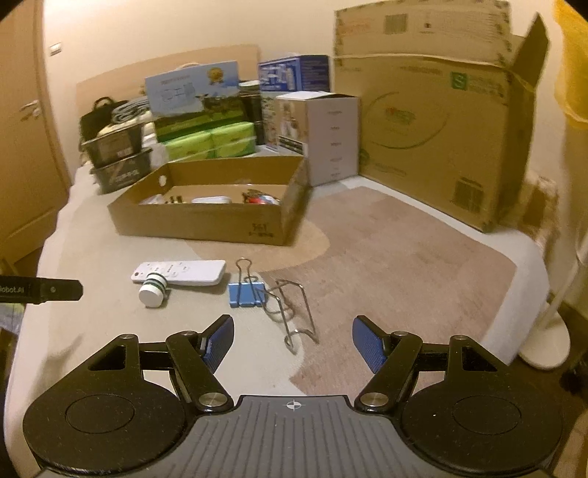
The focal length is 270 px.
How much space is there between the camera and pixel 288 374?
0.759ft

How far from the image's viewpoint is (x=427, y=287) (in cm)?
30.5

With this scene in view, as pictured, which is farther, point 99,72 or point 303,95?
point 99,72

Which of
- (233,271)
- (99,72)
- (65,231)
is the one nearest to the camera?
(233,271)

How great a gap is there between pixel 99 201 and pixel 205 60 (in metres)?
1.472

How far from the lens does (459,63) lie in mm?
285

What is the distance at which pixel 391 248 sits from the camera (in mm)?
375

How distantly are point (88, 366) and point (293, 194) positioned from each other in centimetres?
39.8

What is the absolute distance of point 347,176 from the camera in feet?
1.931

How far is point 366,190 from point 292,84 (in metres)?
0.325

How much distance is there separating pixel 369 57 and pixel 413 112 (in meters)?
0.148

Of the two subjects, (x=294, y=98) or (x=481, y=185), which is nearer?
(x=481, y=185)

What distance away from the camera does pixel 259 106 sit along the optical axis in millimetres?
777

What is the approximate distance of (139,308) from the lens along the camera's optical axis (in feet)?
0.998

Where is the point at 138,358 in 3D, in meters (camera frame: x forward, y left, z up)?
(0.068, 0.046, -0.031)

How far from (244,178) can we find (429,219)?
0.383 m

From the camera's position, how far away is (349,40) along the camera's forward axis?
445mm

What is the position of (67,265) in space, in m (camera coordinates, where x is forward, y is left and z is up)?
(0.390, 0.429, -0.021)

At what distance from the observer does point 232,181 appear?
1.909 ft

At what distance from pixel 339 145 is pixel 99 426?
578 millimetres

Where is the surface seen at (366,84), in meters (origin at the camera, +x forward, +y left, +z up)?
(0.462, -0.146, 0.341)

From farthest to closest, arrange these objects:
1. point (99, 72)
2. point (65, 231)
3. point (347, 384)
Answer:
1. point (99, 72)
2. point (65, 231)
3. point (347, 384)

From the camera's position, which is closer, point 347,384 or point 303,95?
point 347,384
